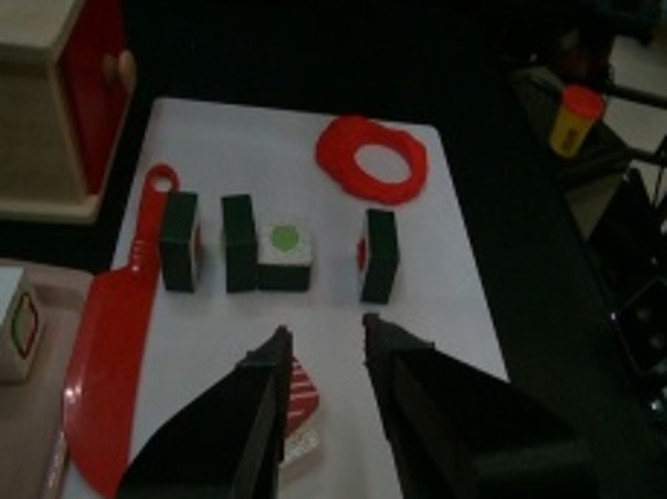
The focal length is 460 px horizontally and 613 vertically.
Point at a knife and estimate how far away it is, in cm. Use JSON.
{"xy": [100, 387], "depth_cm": 27.4}
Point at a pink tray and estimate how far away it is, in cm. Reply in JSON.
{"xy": [7, 442], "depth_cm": 25.6}
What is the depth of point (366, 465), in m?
0.281
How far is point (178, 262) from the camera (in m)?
0.302
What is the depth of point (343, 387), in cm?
30.5
